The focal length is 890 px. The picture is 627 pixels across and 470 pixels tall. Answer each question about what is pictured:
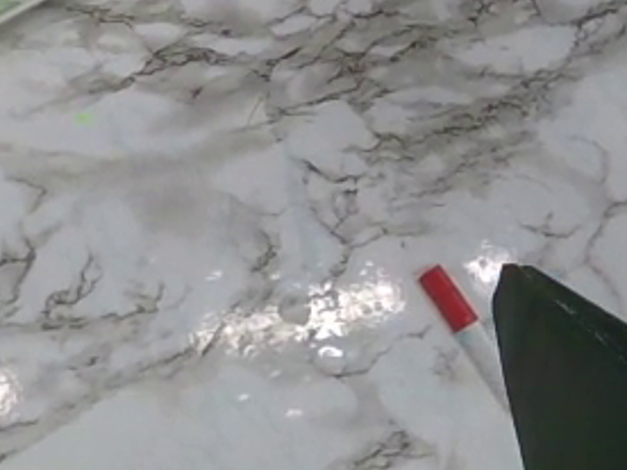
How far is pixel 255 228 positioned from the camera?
39.9 cm

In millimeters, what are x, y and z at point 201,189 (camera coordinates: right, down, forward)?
(-50, -21, 396)

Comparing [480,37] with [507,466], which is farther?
[480,37]

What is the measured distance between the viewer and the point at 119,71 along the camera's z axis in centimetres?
40.1

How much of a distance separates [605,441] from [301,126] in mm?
326

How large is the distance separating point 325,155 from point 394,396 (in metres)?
0.114

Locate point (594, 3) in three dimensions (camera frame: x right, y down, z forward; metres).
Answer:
(0.156, -0.129, 0.494)

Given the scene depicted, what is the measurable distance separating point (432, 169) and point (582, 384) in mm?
327

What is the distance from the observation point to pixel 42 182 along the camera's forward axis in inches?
14.81

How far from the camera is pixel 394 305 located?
407 mm

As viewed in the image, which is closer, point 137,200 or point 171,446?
point 171,446

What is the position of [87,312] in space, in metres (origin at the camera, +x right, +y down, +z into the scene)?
(-0.093, 0.032, 0.367)

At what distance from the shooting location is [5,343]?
1.161 feet

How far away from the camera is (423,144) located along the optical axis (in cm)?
43.6

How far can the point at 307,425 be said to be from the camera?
0.380m

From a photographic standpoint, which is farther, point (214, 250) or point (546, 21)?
point (546, 21)

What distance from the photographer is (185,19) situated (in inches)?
16.46

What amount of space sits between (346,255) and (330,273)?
0.039 ft

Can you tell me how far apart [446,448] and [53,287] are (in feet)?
0.597

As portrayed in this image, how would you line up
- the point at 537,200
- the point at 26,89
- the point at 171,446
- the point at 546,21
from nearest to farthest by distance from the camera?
the point at 171,446 < the point at 26,89 < the point at 537,200 < the point at 546,21

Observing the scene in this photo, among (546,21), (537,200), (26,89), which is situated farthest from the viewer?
(546,21)

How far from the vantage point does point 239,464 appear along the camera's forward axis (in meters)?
0.368

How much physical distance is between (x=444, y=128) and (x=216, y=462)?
0.637ft
